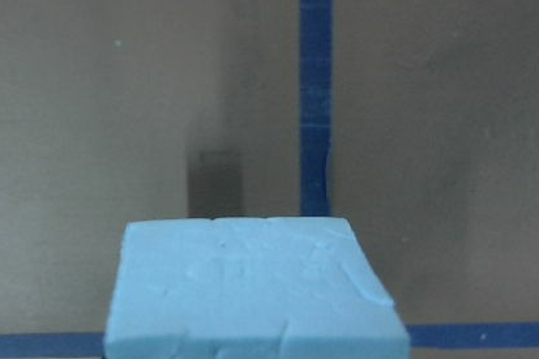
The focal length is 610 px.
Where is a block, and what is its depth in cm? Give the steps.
Location: (257, 345)
Edges: (105, 338), (407, 338)
Apparent size = 407 - 105 = 302 px
Real size: about 5.8 cm
Distance from the camera = focal length * real size / apparent size = 610 * 5.8 / 302 = 11.7 cm
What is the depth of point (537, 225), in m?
0.199
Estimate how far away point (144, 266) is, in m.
0.140
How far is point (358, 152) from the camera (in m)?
0.194
